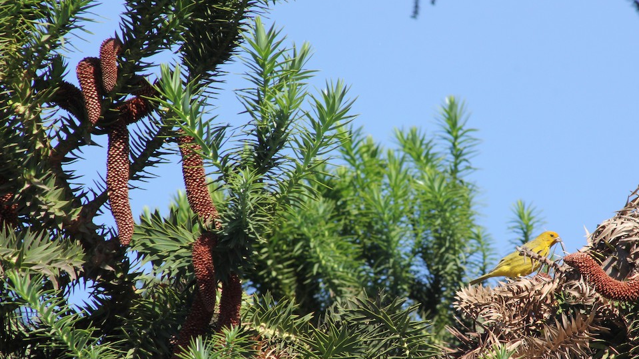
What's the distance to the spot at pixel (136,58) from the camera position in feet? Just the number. 4.5
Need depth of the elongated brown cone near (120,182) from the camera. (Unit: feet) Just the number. 4.4
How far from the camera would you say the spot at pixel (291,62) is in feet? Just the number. 4.5
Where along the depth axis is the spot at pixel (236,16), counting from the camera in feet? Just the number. 4.7
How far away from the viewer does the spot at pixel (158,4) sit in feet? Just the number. 4.5
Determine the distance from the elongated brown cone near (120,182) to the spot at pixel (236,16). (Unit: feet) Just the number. 0.9
